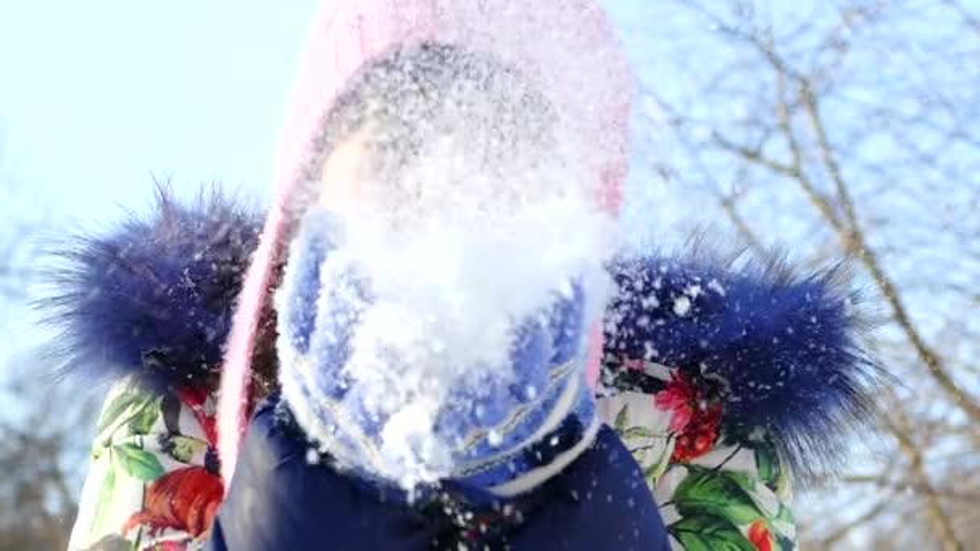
I need to know if the surface at (207, 207) is closer than 3.1 metres to the camera.
yes
What depth would a depth sensor at the camera report for the dark blue fur trim located at (753, 345)? Answer in m.
1.33 metres
Let me know the depth of the blue mitten located at (469, 408). Answer in m.
1.02 metres
